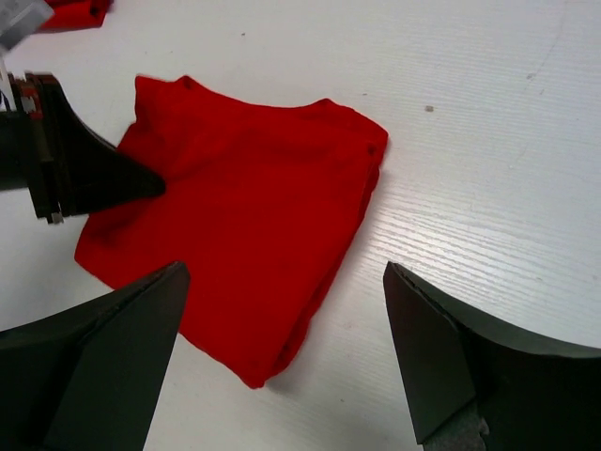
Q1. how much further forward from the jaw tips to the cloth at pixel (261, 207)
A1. 0.128 m

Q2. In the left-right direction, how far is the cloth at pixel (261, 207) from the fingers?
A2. left: 0.027 m

